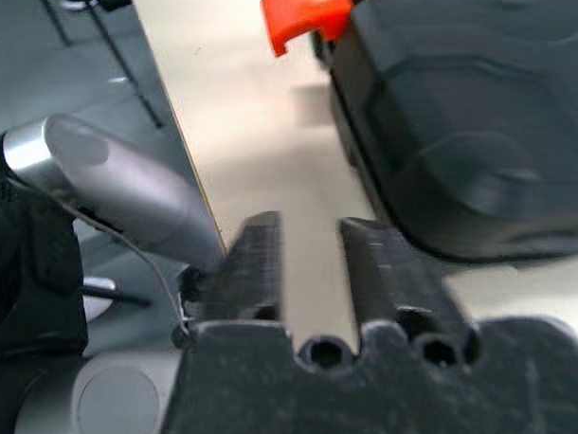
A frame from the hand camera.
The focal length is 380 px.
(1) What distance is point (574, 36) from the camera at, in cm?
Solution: About 14.8 cm from the camera.
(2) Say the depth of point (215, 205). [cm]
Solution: About 18.0 cm.
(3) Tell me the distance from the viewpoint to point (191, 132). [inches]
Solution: Approximately 7.8 in.
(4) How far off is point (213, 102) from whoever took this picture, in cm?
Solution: Roughly 20.7 cm from the viewpoint.
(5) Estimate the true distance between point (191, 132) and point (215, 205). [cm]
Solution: Just about 4.6 cm.
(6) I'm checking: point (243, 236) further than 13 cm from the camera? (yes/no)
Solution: no
